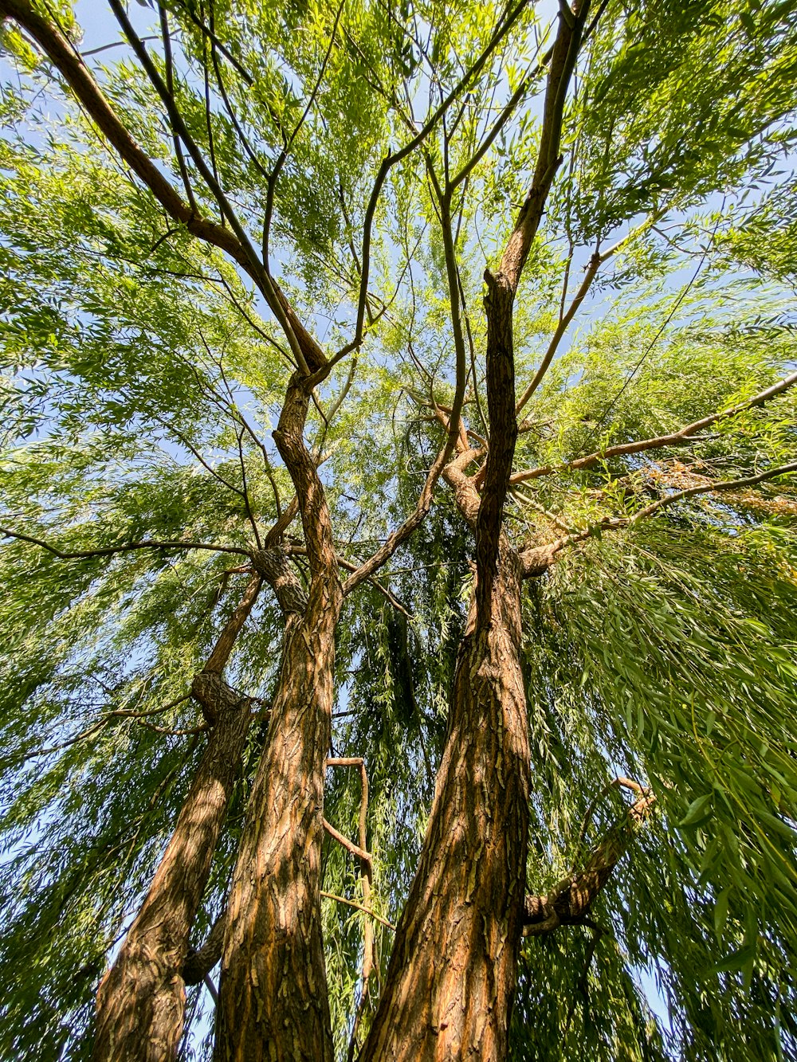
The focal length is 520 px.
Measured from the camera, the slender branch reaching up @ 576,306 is 3.2 m away.
